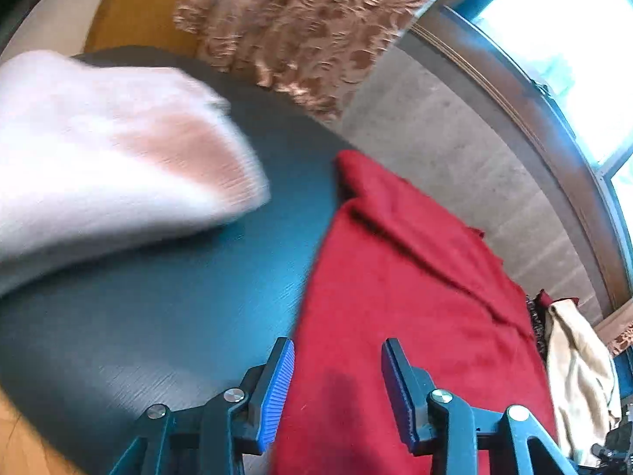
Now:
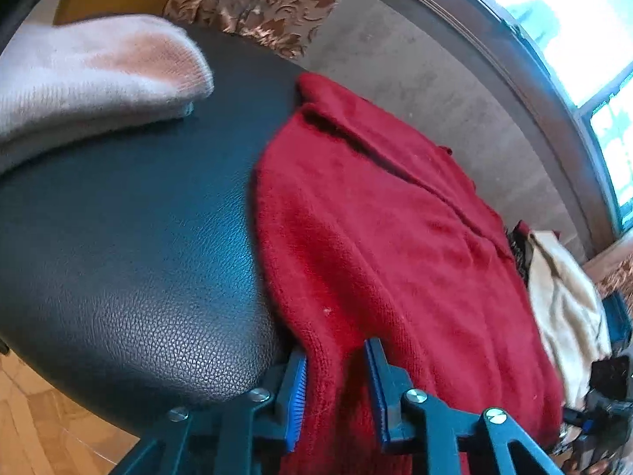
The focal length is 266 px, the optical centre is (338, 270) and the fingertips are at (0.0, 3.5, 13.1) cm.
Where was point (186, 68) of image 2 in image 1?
[234, 178]
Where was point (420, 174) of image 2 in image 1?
[457, 272]
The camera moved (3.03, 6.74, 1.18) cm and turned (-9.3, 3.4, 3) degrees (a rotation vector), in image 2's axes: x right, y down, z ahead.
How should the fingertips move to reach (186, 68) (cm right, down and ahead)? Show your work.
In image 1: (234, 178)
Lens distortion: too large to triangulate
Depth ≈ 12.8 cm
Right of the camera ≈ -11.2 cm
Down from the camera ≈ -14.9 cm
From the fingertips = (right, down, depth) − fingertips = (-11.2, -14.9, 12.8) − (0.0, 3.5, 13.1) = (-11.2, -18.4, -0.3) cm
Between the fingers? no
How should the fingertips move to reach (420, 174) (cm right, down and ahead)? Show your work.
In image 1: (457, 272)
Lens distortion: too large to triangulate
Depth ≈ 30.6 cm
Right of the camera ≈ 10.2 cm
Down from the camera ≈ -12.1 cm
From the fingertips = (right, down, depth) − fingertips = (10.2, -12.1, 30.6) − (0.0, 3.5, 13.1) = (10.2, -15.6, 17.5) cm
Between the fingers? no
